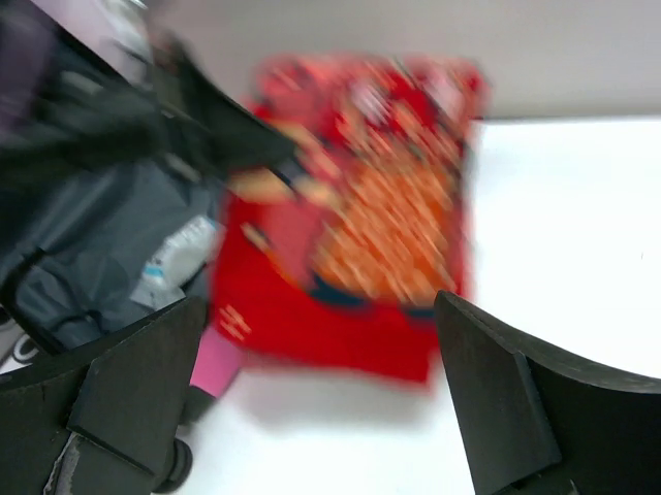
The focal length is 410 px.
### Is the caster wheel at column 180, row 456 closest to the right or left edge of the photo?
left

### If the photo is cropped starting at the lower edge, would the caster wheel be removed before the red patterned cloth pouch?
yes

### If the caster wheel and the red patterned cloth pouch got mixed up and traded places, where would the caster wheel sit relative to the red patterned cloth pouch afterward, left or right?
right

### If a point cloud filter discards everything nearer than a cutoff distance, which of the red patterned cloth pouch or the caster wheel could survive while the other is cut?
the caster wheel

